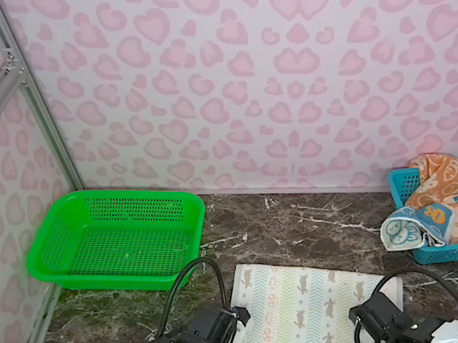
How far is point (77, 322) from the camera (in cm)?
98.5
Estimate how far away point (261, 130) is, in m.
1.120
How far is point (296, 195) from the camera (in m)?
1.228
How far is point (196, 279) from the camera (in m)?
1.050
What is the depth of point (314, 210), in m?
1.191
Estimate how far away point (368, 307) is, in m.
0.725
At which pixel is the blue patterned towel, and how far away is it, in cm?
(406, 228), 100.0 cm
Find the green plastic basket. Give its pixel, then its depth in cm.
(105, 240), 111.8 cm
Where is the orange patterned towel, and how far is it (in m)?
(437, 182), 1.117 m
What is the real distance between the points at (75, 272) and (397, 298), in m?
0.754
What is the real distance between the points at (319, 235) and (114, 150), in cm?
58.0
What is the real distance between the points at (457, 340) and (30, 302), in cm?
91.9
